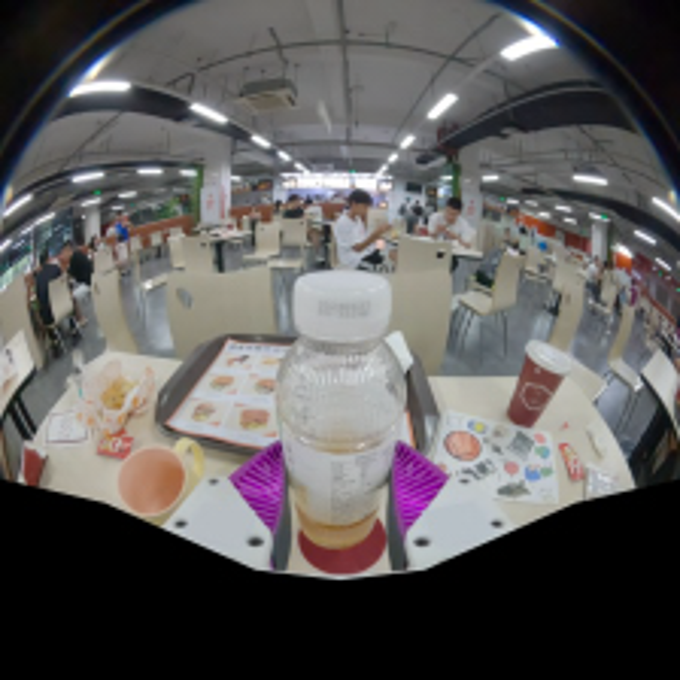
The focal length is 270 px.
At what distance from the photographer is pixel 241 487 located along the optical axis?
0.09 m

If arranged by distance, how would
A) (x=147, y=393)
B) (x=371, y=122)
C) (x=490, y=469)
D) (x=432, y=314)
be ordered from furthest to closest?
(x=371, y=122), (x=432, y=314), (x=147, y=393), (x=490, y=469)

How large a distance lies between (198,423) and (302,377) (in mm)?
341

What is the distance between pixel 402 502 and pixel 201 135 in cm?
788.7

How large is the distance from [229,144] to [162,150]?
1991 millimetres

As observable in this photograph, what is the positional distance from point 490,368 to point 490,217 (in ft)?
21.15

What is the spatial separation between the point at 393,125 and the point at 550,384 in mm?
6965

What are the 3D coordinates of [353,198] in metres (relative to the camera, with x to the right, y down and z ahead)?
(0.123, -1.298, 2.215)

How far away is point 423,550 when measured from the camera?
0.06 meters

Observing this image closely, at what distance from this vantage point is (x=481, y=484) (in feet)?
0.88

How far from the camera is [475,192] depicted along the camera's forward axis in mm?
5570

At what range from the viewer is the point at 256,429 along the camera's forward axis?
13.60 inches

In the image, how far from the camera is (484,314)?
5.373 ft

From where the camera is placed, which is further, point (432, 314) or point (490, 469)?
point (432, 314)

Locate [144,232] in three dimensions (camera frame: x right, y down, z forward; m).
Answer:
(-5.082, -2.770, 4.995)

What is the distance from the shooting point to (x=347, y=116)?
4.42m

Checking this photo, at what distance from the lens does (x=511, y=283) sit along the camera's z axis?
1644mm

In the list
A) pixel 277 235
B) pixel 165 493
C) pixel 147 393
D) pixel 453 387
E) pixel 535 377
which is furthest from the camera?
pixel 277 235

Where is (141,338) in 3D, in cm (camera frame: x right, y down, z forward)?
(-210.6, -0.7, 221.6)

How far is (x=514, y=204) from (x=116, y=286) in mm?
8712

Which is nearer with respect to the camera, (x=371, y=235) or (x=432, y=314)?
(x=432, y=314)

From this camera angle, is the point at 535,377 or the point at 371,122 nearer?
the point at 535,377

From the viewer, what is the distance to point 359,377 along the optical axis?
0.09 m
